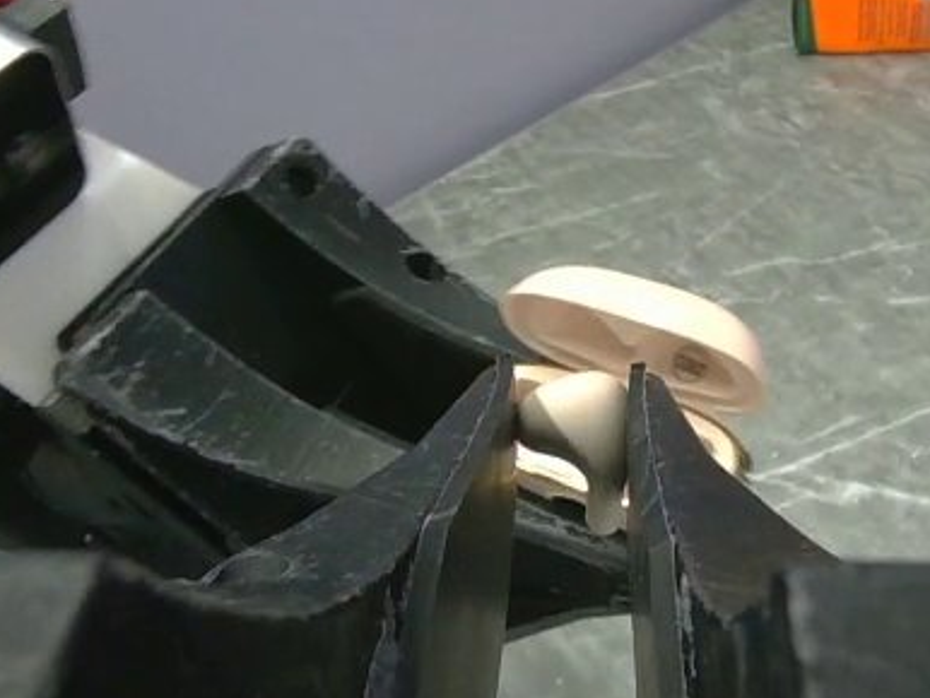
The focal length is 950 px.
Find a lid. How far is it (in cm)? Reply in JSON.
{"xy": [591, 318], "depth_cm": 18.0}
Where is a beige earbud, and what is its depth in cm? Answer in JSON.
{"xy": [574, 415], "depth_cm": 14.0}
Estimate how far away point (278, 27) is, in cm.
63.3
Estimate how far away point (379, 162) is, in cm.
74.1
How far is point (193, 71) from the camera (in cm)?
61.9
